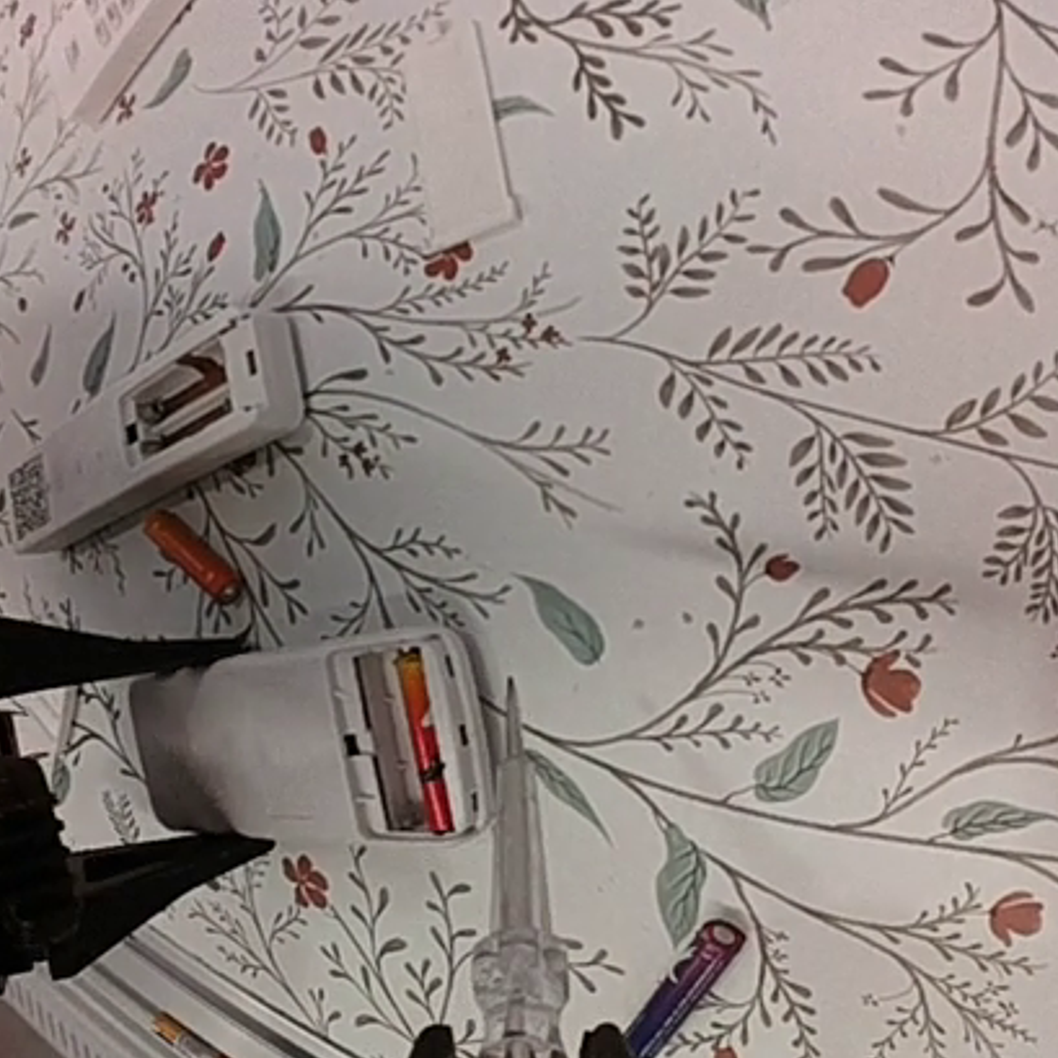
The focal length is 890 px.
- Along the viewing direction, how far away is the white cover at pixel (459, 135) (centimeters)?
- About 20.0 centimeters.
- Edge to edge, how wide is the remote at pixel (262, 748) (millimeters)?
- It's about 51 millimeters across.
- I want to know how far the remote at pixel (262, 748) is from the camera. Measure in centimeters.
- Depth: 23.3 centimeters.
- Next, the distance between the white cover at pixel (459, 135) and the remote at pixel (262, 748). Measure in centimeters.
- About 16.9 centimeters.
